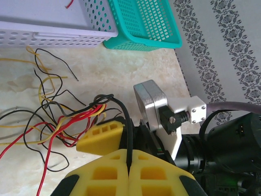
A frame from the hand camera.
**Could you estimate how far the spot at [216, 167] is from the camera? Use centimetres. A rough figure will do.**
19 cm.

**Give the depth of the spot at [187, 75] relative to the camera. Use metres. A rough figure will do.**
0.74 m.

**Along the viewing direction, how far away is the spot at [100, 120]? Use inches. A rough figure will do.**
14 in.

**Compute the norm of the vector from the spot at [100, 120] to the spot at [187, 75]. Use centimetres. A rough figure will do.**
54 cm.

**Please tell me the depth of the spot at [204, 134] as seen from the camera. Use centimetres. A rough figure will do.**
21 cm.

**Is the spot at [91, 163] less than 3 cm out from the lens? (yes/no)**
No.

